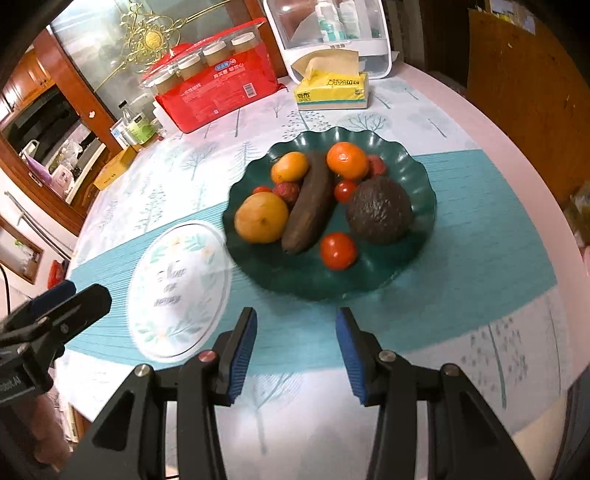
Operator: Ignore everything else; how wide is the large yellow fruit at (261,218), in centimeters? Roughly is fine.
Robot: 5 centimeters
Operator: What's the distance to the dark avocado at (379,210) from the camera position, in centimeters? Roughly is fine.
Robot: 17 centimeters
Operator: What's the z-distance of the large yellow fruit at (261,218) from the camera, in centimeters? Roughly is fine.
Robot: 21 centimeters
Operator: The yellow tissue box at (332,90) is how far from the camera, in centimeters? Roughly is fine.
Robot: 32 centimeters
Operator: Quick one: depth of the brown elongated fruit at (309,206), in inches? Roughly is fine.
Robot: 8 inches
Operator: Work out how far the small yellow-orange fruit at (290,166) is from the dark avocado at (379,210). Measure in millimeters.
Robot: 108 millimeters
